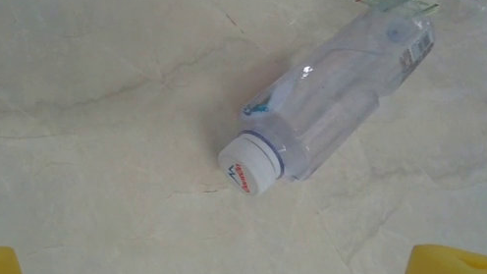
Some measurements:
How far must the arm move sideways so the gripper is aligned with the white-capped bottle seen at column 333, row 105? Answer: Maybe 7.2 cm right.
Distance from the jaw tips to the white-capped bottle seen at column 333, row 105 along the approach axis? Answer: About 13.8 cm.
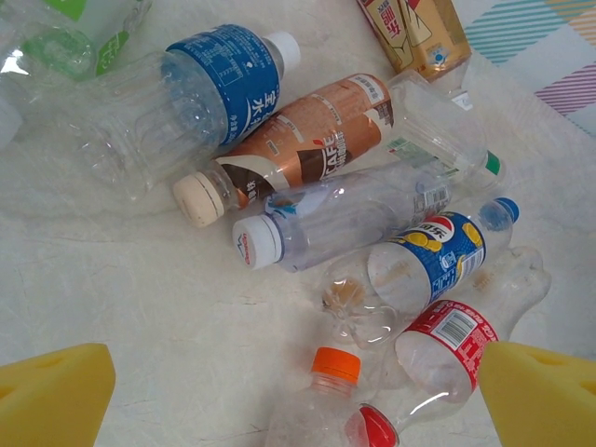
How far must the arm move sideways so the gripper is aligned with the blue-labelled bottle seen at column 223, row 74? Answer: Maybe 3.8 cm left.
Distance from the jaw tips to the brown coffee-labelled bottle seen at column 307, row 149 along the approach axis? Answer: About 16.4 cm.
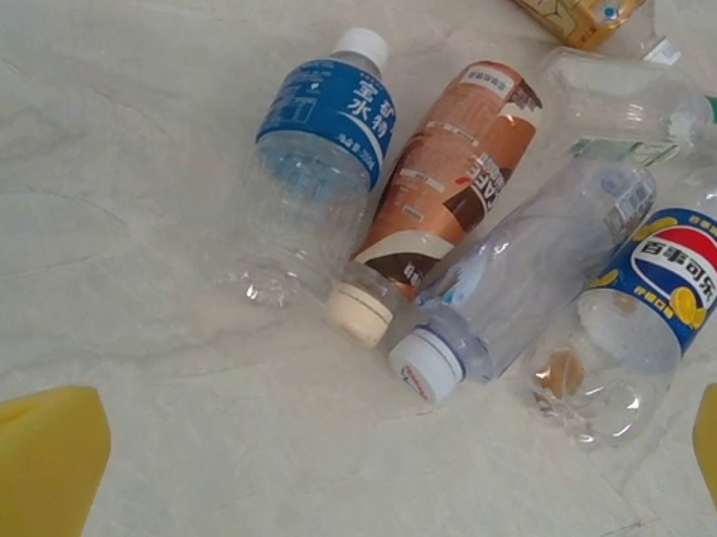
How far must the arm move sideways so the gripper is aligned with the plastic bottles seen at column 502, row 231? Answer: Maybe 5.4 cm right.
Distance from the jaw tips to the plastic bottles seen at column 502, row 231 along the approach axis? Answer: About 19.6 cm.
